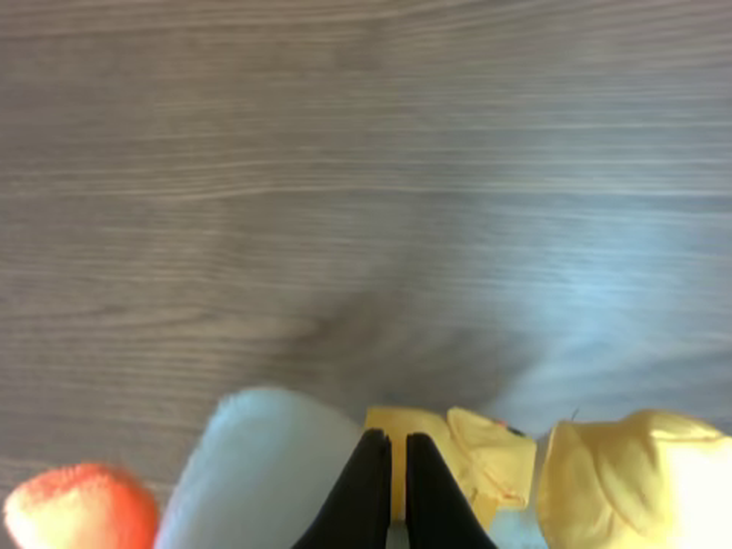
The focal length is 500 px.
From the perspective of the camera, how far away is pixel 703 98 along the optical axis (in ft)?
0.959

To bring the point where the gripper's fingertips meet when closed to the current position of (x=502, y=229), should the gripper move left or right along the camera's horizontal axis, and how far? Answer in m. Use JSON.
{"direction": "right", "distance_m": 0.083}

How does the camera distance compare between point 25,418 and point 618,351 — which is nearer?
point 618,351

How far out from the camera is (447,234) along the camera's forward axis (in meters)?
0.324

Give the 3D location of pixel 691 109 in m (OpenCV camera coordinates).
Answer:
(0.203, -0.103, 0.294)

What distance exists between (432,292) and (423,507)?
0.860 feet

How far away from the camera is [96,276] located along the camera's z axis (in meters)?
0.380

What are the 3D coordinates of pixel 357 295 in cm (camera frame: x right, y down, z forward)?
(-0.5, 1.4, 33.5)

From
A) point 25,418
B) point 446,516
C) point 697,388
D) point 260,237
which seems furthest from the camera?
point 25,418

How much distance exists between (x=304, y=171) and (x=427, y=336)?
0.465 ft

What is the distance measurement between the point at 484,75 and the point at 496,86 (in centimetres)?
1.1

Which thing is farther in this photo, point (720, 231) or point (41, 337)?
point (41, 337)

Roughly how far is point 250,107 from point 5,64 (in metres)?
0.213

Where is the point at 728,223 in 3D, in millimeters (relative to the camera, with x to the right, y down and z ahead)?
(221, -31, 286)

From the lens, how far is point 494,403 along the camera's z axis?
12.26 inches

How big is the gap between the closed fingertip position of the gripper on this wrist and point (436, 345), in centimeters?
23.1

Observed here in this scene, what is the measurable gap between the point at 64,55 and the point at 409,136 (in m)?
0.280

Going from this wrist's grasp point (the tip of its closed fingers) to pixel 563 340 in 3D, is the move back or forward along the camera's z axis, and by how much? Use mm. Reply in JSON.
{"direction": "forward", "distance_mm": 209}

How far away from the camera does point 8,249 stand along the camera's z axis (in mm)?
398

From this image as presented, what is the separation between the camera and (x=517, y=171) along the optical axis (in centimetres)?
31.6

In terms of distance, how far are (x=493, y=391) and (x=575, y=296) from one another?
8.0 centimetres

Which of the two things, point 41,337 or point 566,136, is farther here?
point 41,337

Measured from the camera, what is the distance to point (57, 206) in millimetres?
391

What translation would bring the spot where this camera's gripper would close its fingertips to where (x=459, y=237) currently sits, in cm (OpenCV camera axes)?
(5.6, -5.9, 22.7)

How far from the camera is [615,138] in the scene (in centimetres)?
30.3

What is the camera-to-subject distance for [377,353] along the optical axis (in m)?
0.330

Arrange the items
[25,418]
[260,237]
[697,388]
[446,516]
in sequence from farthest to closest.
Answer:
1. [25,418]
2. [260,237]
3. [697,388]
4. [446,516]
